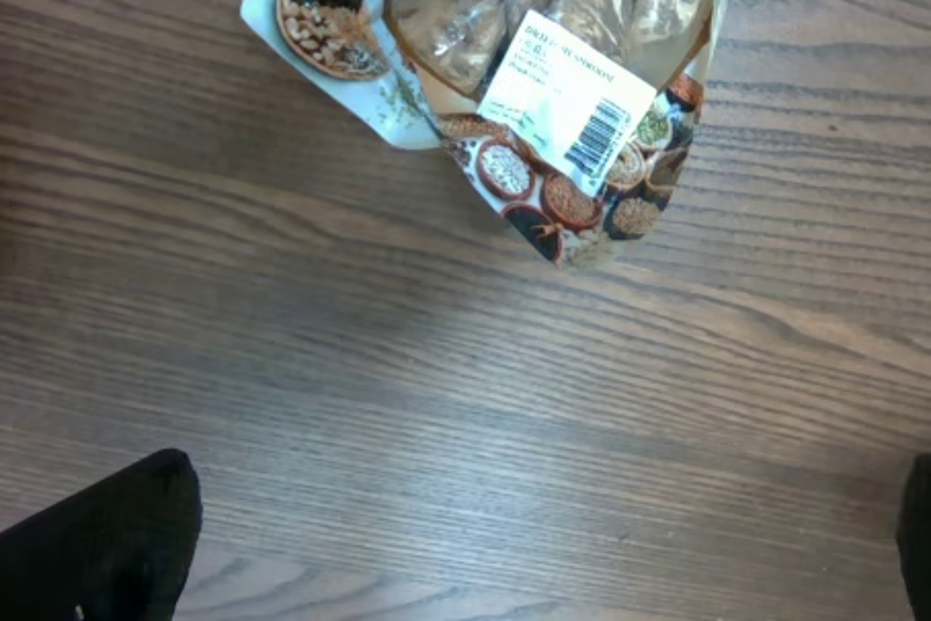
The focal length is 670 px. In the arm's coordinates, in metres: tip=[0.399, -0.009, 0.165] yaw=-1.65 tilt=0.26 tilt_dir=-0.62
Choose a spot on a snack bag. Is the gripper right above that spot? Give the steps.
Snack bag: pixel (499, 9)
Where the gripper would land: (479, 236)
Offset right in the picture ≈ 0.005 m
Offset up in the picture ≈ 0.080 m
Picture right, in the arm's axes = (cos(yaw), sin(yaw)) = (cos(-1.65), sin(-1.65)) = (-0.079, -0.997)
Picture up, in the arm's axes = (-sin(yaw), cos(yaw)) = (0.997, -0.079)
Move = offset right × picture right + offset up × picture up = 0.005 × (-0.079, -0.997) + 0.080 × (0.997, -0.079) = (0.079, -0.011) m
Goal = tip + move = (0.399, -0.009) + (0.079, -0.011) = (0.478, -0.020) m
Distance to move = √(0.079² + (-0.011)²) = 0.080 m
Lined up (within 0.02 m)? 0.080 ≥ 0.02, so no
